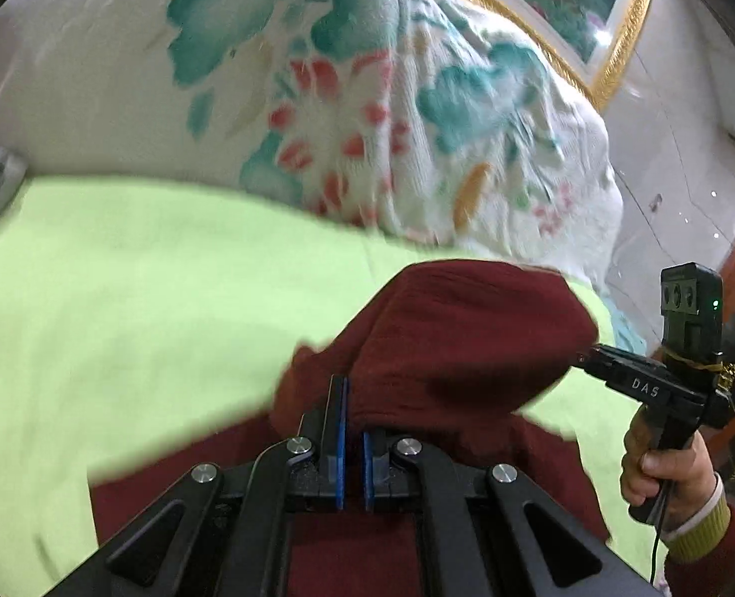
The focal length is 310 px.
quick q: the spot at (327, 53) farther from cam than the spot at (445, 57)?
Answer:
No.
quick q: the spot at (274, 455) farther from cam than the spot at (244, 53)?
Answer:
No.
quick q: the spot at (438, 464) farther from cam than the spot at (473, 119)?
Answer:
No.
